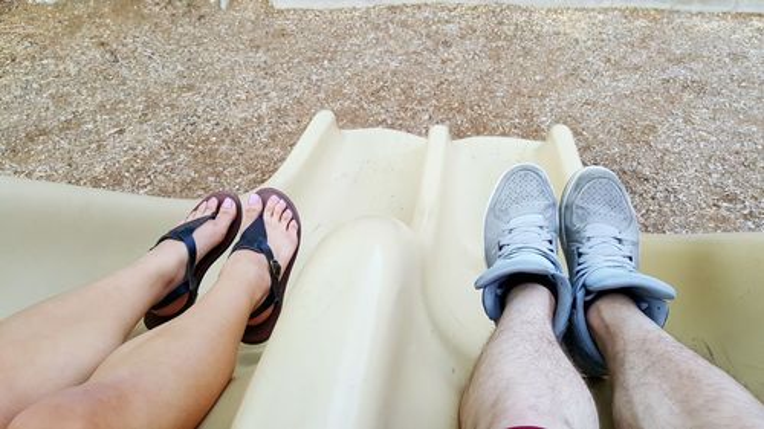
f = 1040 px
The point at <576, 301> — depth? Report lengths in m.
1.26
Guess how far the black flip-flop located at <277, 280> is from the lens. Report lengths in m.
1.35
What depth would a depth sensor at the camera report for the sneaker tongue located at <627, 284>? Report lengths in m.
1.23
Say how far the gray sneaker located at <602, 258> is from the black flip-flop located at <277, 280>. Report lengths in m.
0.42
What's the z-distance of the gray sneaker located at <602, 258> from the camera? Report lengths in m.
1.30
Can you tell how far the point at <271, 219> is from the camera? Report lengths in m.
1.43
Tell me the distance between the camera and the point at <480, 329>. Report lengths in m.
1.28
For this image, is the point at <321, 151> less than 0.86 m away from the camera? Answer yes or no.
No.
